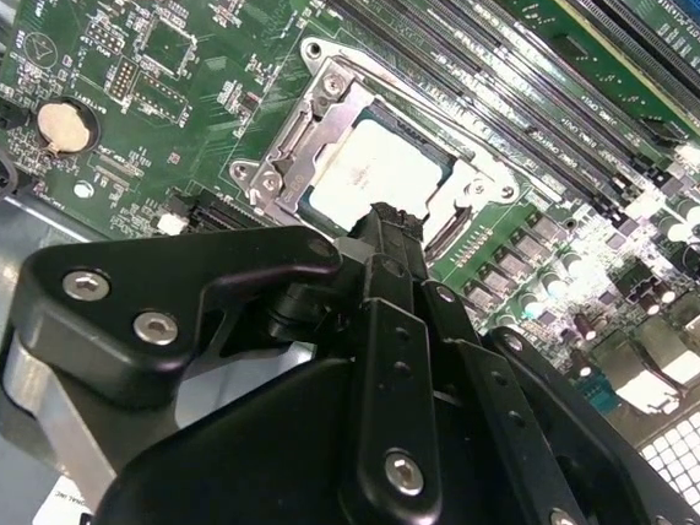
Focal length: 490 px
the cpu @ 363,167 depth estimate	188 millimeters
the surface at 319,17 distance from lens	170 millimeters
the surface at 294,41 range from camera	174 millimeters
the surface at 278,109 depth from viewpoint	187 millimeters
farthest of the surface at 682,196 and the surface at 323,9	The surface at 682,196
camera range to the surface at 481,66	174 millimeters
